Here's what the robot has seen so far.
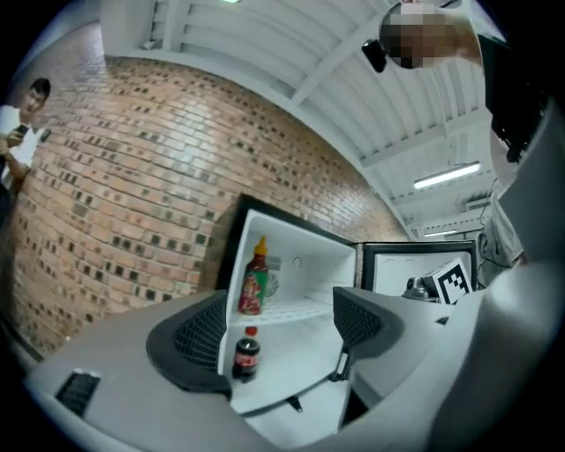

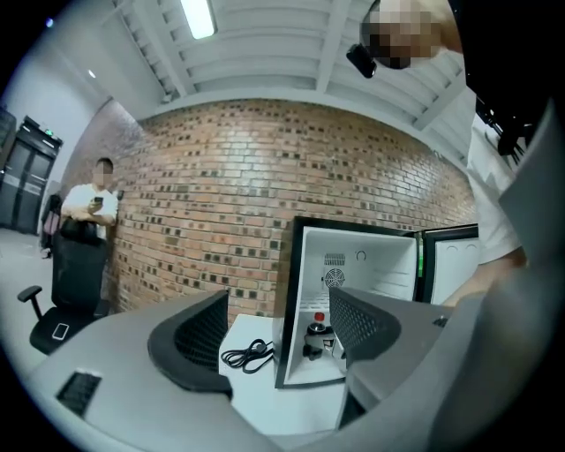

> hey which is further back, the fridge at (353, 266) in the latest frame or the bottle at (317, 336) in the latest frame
fridge
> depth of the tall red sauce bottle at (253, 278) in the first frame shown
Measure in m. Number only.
0.28
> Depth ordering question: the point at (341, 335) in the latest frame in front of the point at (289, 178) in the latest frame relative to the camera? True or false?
True.
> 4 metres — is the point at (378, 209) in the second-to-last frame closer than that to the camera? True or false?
True.
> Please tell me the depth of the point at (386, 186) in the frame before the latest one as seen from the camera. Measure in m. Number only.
2.38
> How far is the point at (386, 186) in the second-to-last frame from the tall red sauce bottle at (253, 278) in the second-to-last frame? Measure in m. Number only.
3.27
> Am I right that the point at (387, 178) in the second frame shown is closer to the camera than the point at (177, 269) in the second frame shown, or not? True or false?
False.
